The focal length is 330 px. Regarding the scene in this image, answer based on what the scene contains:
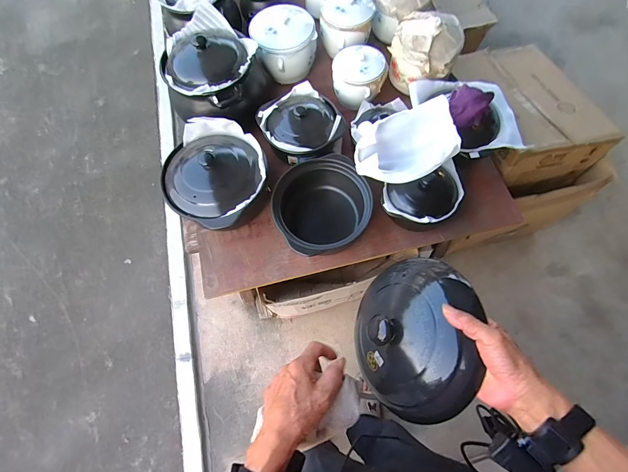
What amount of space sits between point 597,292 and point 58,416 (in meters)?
2.18

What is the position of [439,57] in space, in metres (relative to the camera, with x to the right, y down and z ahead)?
(0.357, -0.507, 0.932)

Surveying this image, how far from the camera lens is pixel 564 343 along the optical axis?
50.02 inches

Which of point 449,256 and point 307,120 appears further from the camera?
point 449,256

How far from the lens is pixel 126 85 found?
1.77 m

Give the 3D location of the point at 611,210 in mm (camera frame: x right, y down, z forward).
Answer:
(1313, -110, 1446)

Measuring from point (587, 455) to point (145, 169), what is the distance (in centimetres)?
180.0

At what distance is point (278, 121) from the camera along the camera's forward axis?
3.046 feet

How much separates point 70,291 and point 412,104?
1533 mm

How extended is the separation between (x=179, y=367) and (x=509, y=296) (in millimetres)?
1329

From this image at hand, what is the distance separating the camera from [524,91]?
113.5cm

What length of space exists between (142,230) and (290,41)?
1035 mm

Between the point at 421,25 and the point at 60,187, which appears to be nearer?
the point at 421,25

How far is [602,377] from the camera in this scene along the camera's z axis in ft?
4.04

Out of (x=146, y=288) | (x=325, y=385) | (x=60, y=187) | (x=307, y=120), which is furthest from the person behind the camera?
(x=60, y=187)

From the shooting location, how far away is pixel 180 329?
1333 mm

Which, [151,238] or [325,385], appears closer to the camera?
[325,385]

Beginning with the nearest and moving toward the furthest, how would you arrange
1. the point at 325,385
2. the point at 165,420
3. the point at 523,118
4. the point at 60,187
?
the point at 325,385 → the point at 523,118 → the point at 165,420 → the point at 60,187

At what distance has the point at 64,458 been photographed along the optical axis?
3.863 ft

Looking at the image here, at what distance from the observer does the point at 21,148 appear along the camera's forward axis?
1.66 m

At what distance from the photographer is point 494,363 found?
15.00 inches

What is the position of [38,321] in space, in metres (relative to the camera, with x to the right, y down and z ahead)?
(-1.147, 0.356, 1.366)

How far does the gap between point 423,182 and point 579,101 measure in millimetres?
673
